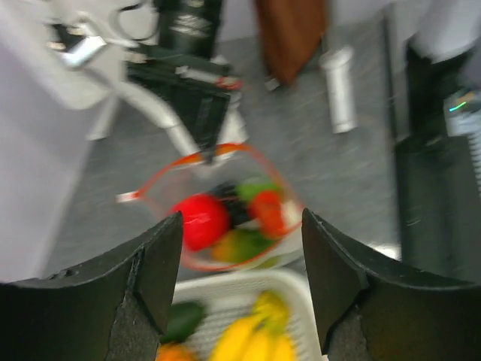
From the fingertips, the distance to the dark green fruit located at <186, 315> comes to thirty-six centimetres.
